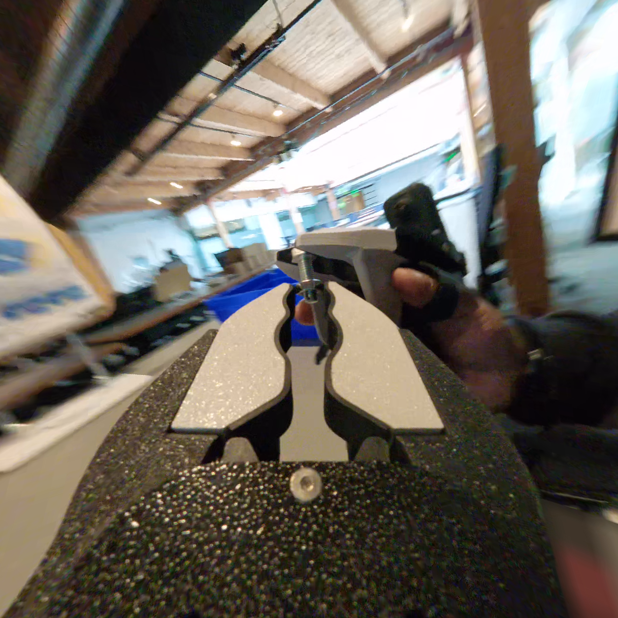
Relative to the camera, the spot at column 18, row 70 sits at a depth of 2.57 m.
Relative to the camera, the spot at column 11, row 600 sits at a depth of 0.19 m.
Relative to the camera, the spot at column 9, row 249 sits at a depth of 0.50 m.
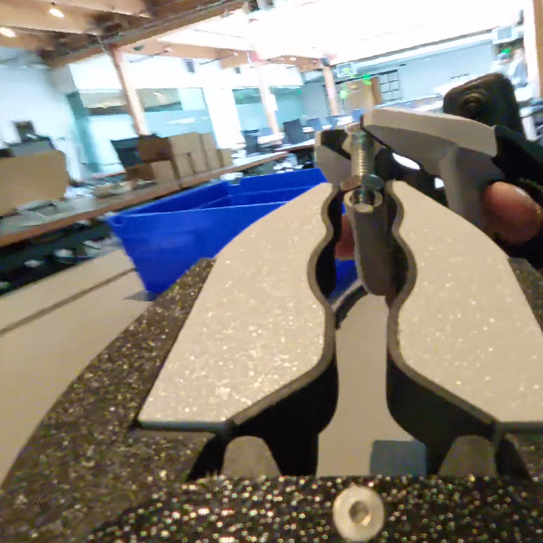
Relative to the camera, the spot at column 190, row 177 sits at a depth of 2.70 m.
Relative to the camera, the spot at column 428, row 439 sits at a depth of 0.07 m.
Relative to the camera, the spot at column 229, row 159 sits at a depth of 3.28 m.
